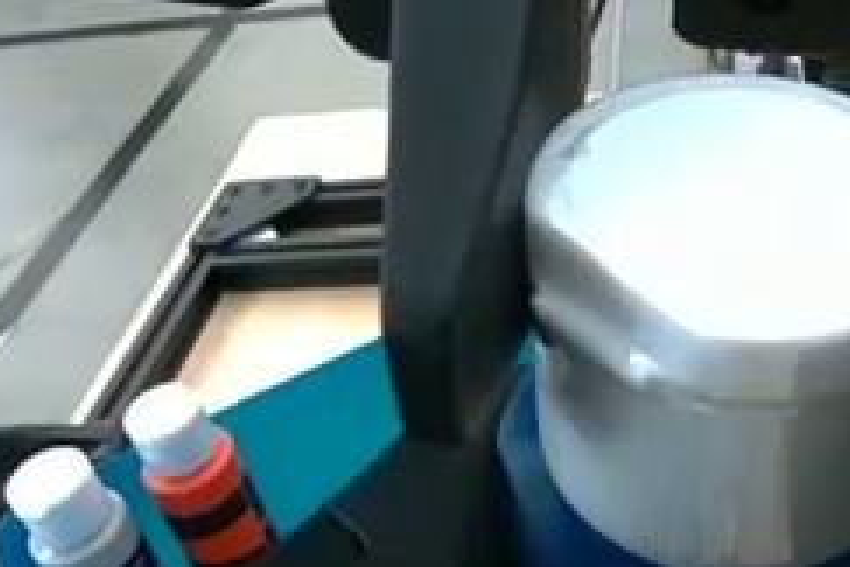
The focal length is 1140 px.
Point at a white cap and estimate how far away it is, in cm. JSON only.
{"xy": [173, 432], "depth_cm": 39.0}
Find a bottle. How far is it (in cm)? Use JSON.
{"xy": [89, 547], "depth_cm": 38.3}
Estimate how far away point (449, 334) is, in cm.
6.1
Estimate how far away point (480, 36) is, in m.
0.071
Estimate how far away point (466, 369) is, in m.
0.063
